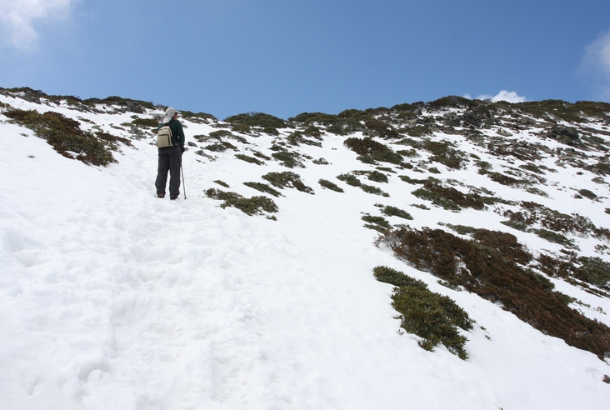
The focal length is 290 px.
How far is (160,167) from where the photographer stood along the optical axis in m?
8.85

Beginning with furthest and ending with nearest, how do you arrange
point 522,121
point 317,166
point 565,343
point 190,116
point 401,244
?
1. point 522,121
2. point 190,116
3. point 317,166
4. point 401,244
5. point 565,343

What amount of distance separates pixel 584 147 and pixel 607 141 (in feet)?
31.7

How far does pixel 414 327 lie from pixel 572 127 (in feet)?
200

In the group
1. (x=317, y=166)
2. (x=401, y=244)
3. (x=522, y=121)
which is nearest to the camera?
(x=401, y=244)

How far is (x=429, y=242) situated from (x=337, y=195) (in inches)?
325

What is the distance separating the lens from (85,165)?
9.34m

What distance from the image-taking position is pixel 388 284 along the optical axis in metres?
7.36

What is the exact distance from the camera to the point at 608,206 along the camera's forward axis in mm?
24519

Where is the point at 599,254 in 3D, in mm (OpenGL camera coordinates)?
(16726, -2810, -16630)

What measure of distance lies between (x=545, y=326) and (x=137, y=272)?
381 inches

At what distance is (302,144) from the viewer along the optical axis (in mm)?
32767

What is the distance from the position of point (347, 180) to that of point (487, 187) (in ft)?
43.1

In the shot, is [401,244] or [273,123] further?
[273,123]

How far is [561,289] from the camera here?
10.9m

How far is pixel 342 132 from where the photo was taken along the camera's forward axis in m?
41.9

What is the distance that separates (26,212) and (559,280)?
16.9 m

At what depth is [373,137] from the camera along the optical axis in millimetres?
40166

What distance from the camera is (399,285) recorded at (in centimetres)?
738

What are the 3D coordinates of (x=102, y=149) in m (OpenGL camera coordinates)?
(-7.99, 2.19, -11.38)

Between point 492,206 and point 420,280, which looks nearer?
point 420,280

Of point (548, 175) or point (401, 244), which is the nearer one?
point (401, 244)

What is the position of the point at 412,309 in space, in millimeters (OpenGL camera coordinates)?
(2136, -2088, -5817)
